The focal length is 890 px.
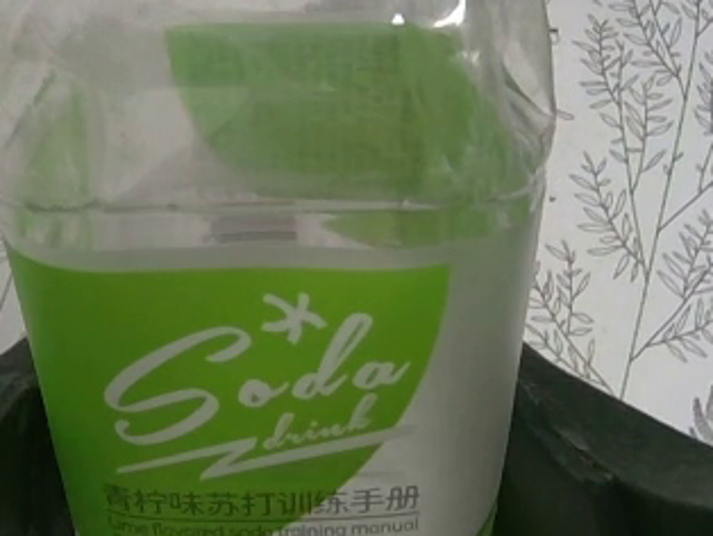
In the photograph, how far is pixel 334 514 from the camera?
3.78 inches

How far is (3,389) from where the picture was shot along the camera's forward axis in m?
0.098

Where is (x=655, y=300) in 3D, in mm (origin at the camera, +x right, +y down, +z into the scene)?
(96, 10, 299)

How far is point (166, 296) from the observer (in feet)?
0.272

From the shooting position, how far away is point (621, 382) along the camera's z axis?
29.9 centimetres

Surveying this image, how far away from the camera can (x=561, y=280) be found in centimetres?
30.1

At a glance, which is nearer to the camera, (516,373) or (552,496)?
(552,496)

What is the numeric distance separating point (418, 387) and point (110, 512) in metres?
0.036

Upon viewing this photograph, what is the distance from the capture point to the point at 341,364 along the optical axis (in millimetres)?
88

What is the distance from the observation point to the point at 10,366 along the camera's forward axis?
10.7cm

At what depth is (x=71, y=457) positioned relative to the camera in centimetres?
9.4

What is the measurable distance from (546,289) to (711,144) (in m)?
0.072

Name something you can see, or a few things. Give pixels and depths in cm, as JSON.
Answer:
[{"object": "green bottle", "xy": [273, 332], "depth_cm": 8.5}]

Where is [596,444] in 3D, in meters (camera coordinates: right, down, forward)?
(0.022, 0.016, 0.086)

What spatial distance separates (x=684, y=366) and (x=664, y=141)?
7.3cm
